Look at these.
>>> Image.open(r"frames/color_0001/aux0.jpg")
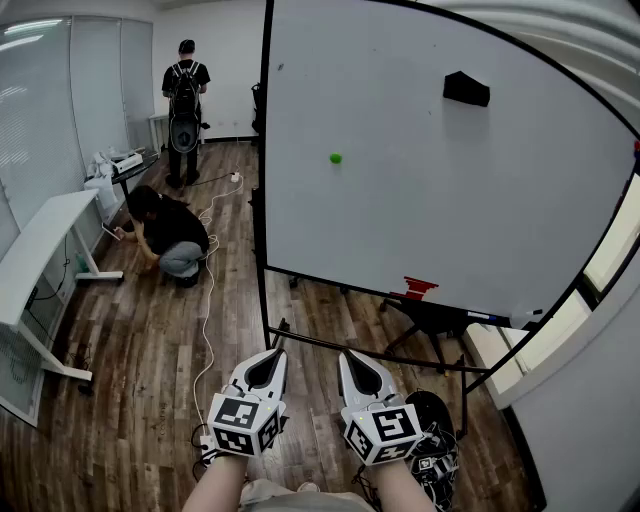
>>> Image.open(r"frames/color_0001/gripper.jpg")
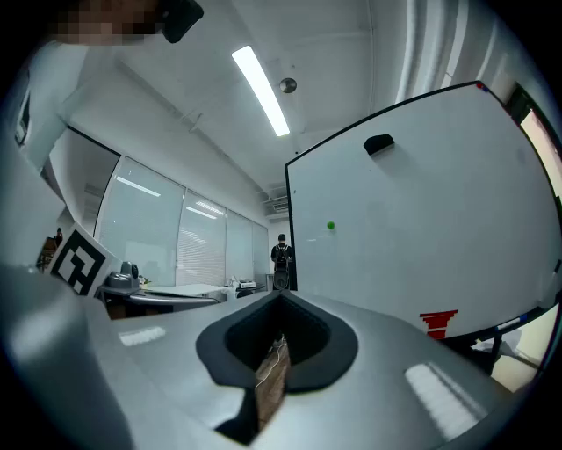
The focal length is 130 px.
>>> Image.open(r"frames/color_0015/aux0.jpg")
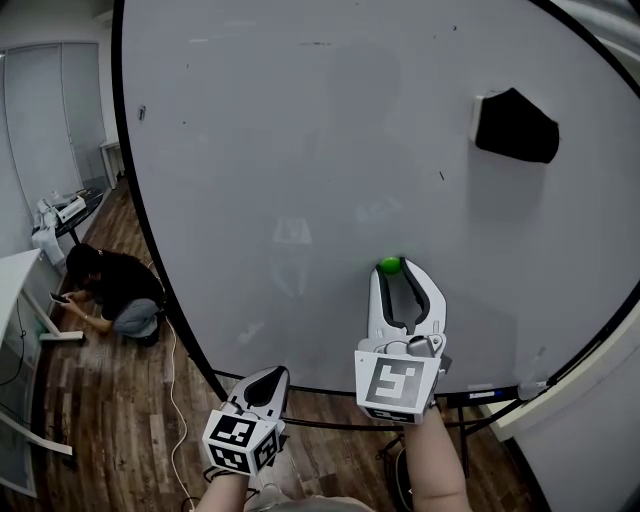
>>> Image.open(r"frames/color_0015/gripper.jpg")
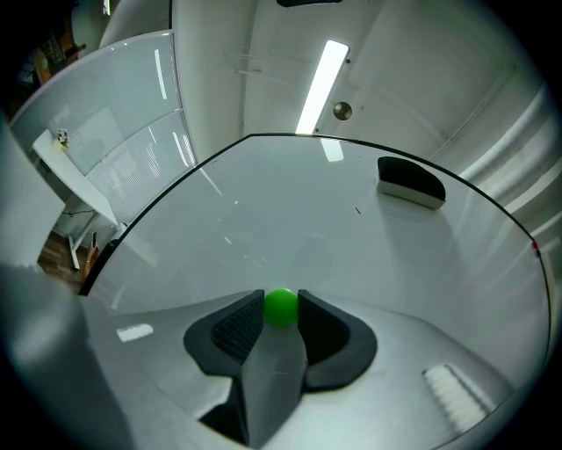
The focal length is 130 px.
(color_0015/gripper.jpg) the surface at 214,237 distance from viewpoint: 0.17 m.
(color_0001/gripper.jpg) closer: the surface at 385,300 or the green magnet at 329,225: The surface at 385,300.
